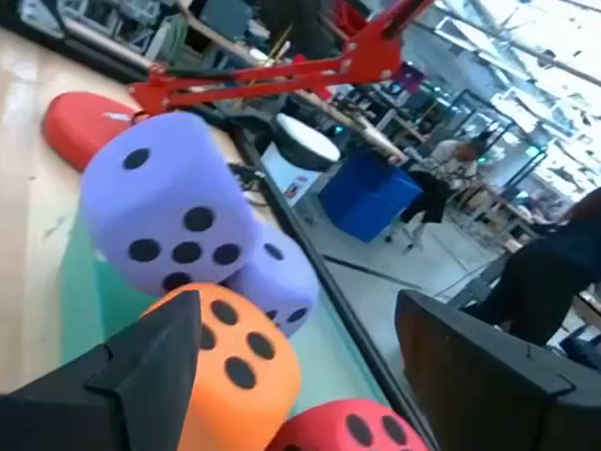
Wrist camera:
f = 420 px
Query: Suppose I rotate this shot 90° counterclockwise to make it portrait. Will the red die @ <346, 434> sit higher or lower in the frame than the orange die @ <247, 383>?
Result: Higher.
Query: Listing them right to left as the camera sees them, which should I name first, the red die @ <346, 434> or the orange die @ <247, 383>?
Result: The red die.
